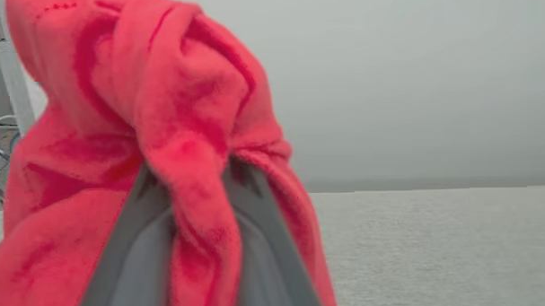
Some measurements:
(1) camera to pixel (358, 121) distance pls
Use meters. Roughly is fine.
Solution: ~0.65 m
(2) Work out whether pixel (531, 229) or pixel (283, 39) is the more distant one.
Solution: Pixel (283, 39)
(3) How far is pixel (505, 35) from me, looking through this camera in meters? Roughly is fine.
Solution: ~0.59 m
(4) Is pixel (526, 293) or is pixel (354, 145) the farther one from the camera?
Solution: Pixel (354, 145)
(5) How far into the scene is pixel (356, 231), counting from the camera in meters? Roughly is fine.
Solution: ~0.42 m
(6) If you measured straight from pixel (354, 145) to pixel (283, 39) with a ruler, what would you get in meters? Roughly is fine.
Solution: ~0.21 m
